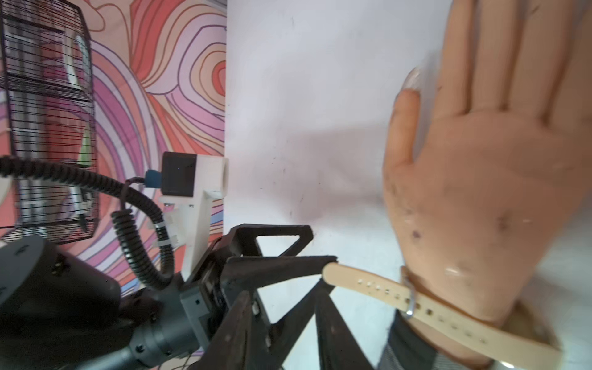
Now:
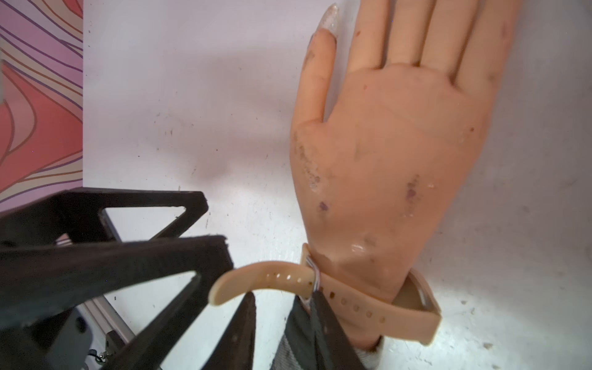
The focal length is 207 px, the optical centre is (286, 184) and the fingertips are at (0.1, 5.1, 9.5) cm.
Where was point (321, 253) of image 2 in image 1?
[417, 275]
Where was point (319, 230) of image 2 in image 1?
[414, 255]
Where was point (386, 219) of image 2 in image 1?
[479, 248]
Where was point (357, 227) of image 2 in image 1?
[450, 253]
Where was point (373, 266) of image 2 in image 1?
[469, 289]
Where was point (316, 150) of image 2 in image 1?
[407, 188]
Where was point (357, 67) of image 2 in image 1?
[442, 114]
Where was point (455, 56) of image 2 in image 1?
[545, 100]
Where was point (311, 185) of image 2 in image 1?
[403, 217]
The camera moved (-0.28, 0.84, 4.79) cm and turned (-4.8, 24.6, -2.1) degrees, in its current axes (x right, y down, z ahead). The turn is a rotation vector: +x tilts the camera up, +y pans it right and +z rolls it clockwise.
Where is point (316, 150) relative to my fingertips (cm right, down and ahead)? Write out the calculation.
Match in image 1: (407, 188)
Lens distortion: small, but non-square pixels can throw off triangulation
Depth: about 11.1 cm
Right of the camera = (x - centre x) * depth / focal length = (316 - 286) * 11.1 / 207 = 1.6 cm
Down from the camera = (y - centre y) * depth / focal length = (150 - 184) * 11.1 / 207 = -1.8 cm
From the fingertips = (right, down, depth) - fingertips = (1.6, -1.8, 11.1) - (0.1, 5.1, 9.5) = (1.5, -6.9, 1.6) cm
Between the fingers? no
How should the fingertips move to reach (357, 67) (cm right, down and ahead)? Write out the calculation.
Match in image 1: (442, 114)
Lens distortion: small
With the camera's turn undone = (442, 114) rotated by (4.8, -24.6, 2.1) degrees = (336, 113)
Disparity in y = 113 - 67 = 46 px
Pixels from centre = 113 - 184 = -71 px
Depth = (focal length * move down - pixels from centre * move ahead) / disparity = (207 * 0.84 - (-71) * 4.79) / 46 = (173.88 - (-340.09)) / 46 = 513.97 / 46 = 11.2 cm
Right of the camera: about 3.8 cm
Down from the camera: about -5.9 cm
From the fingertips = (right, down, depth) - fingertips = (3.8, -5.9, 11.2) - (0.1, 5.1, 9.5) = (3.7, -11.0, 1.7) cm
Between the fingers? no
